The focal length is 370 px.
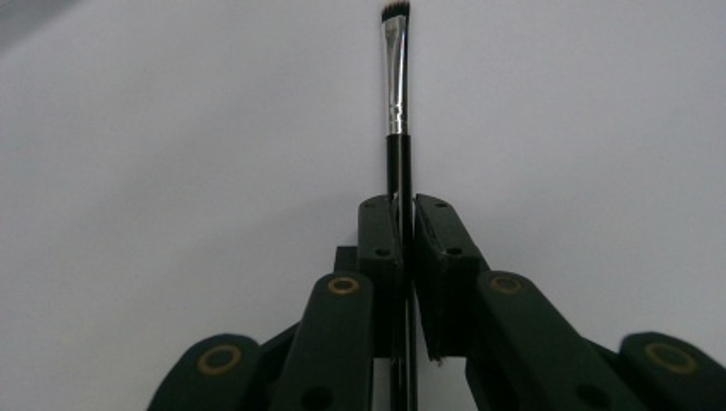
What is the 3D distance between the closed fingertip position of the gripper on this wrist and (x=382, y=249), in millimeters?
38

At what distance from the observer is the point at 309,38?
125 mm

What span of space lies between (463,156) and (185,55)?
3.83 inches

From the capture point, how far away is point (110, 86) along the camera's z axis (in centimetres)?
12.1

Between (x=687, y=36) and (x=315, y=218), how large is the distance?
0.460 feet

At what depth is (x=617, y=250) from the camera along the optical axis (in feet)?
0.37

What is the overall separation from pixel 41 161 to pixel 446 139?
128mm

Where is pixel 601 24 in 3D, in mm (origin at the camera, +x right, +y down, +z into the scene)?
(82, -62, 127)

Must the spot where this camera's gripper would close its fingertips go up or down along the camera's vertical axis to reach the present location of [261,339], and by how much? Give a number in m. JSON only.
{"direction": "down", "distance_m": 0.032}

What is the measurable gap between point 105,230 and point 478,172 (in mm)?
116

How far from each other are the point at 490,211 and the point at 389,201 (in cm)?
3.8

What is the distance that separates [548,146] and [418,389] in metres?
0.08

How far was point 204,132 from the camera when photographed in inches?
4.66

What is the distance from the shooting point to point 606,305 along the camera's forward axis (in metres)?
0.11

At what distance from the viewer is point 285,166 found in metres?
0.12

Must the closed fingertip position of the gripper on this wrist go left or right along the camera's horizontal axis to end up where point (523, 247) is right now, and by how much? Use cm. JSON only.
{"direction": "right", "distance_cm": 3.9}

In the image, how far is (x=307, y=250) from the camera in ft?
0.37

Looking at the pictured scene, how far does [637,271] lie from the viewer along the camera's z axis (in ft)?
0.37

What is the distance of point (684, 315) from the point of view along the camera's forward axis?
4.33 inches

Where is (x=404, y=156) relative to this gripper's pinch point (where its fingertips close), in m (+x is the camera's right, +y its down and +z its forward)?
(0.003, -0.023, 0.003)

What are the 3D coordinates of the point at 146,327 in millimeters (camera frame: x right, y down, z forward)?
(-63, 36, 108)

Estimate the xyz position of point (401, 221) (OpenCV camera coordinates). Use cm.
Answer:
(1.0, 0.4, 9.6)
